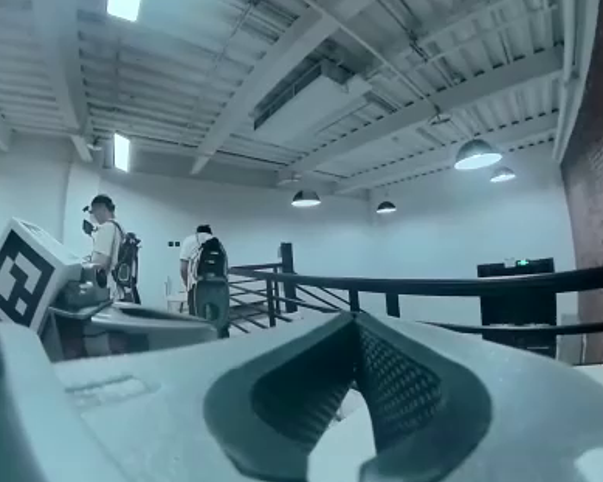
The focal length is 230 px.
Depth comparison of the point at x=527, y=6 and the point at x=453, y=134: the farther is the point at x=453, y=134.
Weighing the point at x=239, y=161 against the point at x=537, y=31 for camera distance, the nearer is the point at x=537, y=31.
The depth of the point at x=199, y=264 is 2.12 m.
Along the camera's viewing axis, the point at x=273, y=216 is 5.34 m out.
The point at x=498, y=115 lies at a distance from the point at x=199, y=264 of about 4.66 m.
